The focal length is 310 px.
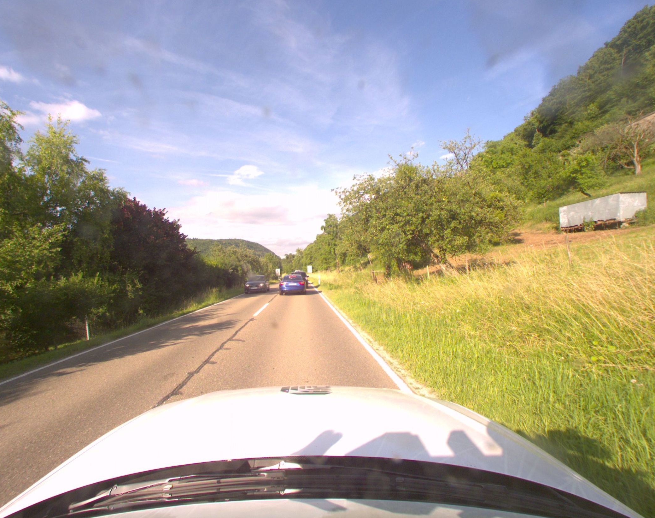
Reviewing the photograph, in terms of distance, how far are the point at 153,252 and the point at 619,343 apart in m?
19.4

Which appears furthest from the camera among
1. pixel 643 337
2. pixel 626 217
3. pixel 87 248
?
pixel 626 217

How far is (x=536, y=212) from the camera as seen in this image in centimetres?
3864

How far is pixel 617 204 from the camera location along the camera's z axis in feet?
80.0

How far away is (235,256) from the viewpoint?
38.7 m

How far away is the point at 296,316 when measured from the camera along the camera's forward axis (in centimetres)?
1047

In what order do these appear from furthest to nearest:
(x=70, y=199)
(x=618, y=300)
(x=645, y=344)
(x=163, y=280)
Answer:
(x=163, y=280), (x=70, y=199), (x=618, y=300), (x=645, y=344)

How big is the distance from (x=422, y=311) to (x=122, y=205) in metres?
14.8

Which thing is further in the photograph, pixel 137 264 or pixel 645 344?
pixel 137 264

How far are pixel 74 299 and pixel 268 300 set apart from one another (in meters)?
8.91

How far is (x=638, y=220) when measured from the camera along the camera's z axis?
23.6m

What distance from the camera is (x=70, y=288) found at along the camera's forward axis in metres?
8.40

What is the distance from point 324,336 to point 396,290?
621 centimetres

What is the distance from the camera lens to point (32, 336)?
8.77m

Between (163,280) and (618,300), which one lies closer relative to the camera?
(618,300)

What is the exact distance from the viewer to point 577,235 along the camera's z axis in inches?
1002

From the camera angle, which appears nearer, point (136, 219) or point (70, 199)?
point (70, 199)

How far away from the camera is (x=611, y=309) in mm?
4332

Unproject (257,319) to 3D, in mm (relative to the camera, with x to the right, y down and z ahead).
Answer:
(-2268, 1930, 9550)

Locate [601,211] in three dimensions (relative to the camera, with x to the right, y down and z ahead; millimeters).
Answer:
(20706, -3532, 25445)

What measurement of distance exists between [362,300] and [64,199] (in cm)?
1359

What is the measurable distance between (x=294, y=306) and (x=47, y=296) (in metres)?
8.83

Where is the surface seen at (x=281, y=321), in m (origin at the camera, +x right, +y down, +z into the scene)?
(-1.48, 1.92, 9.32)
